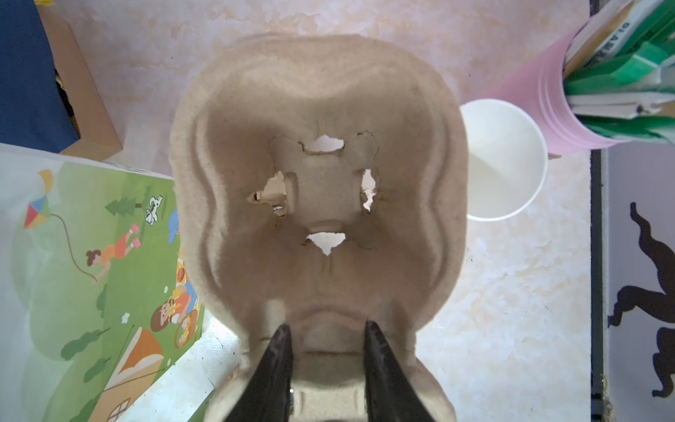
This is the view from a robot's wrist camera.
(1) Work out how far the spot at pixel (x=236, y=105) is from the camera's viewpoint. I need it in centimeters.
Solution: about 9.2 centimeters
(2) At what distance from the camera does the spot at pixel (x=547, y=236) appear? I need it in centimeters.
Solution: about 34.9 centimeters
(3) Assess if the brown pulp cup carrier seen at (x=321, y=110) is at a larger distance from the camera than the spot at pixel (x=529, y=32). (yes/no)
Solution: no
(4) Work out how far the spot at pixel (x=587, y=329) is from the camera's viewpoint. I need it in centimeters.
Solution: about 34.6 centimeters
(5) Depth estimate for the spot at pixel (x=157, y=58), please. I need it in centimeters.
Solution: about 35.7 centimeters
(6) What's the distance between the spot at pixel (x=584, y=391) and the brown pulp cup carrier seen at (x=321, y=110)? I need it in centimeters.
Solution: about 53.9 centimeters
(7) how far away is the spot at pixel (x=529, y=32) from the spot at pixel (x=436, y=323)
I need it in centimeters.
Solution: about 43.0 centimeters
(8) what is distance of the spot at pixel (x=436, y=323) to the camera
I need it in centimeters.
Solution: about 34.6 centimeters
